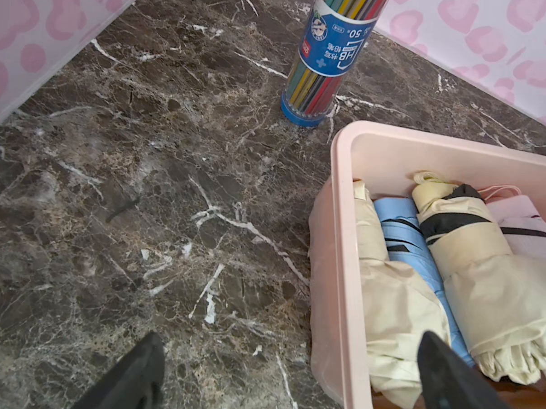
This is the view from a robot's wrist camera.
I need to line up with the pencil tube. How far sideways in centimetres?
right by 4.5cm

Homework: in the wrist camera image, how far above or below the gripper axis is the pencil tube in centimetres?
up by 6.7cm

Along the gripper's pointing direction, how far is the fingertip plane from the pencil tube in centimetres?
25.8cm

